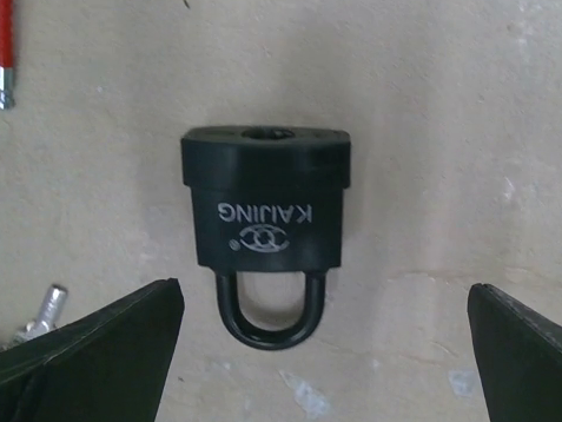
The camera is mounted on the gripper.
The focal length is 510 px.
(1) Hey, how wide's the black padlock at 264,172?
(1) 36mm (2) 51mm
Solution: 2
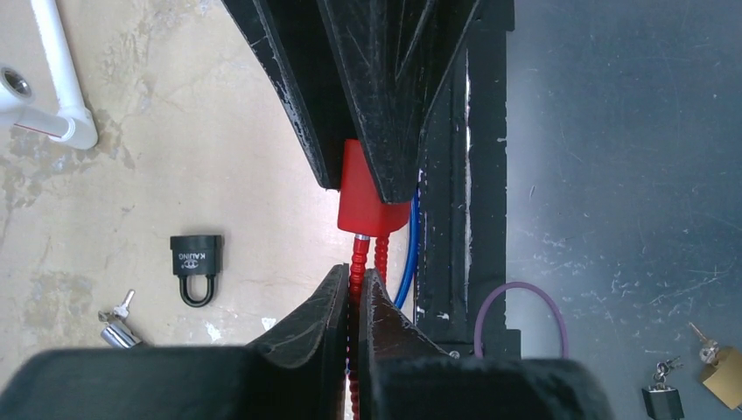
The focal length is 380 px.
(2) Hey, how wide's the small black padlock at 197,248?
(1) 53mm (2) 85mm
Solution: 1
